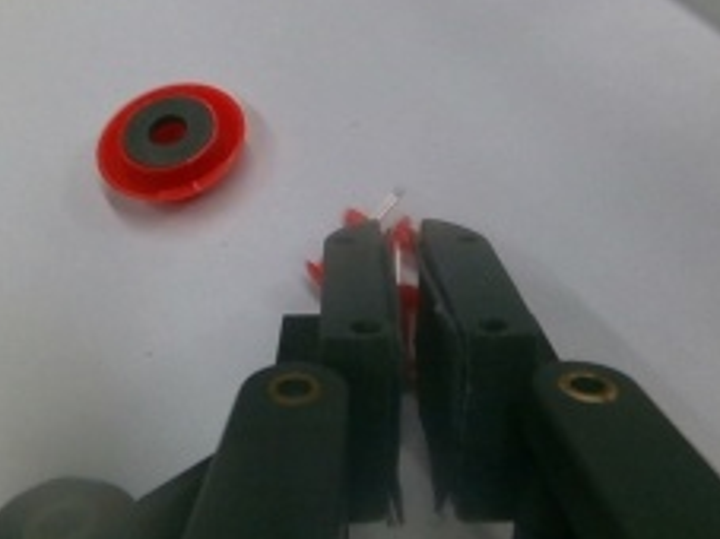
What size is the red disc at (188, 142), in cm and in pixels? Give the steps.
True size ≈ 2.9 cm
Edges: (99, 142), (242, 142)
Size in the image = 242 - 99 = 143 px
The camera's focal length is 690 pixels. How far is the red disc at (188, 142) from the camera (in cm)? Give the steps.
Depth = focal length * true size / size in the image = 690 * 2.9 / 143 = 14.0 cm
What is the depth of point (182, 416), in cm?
11.2
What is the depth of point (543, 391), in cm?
6.6
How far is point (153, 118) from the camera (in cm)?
13.4
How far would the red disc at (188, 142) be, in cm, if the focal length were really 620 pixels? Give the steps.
Depth = focal length * true size / size in the image = 620 * 2.9 / 143 = 12.6 cm
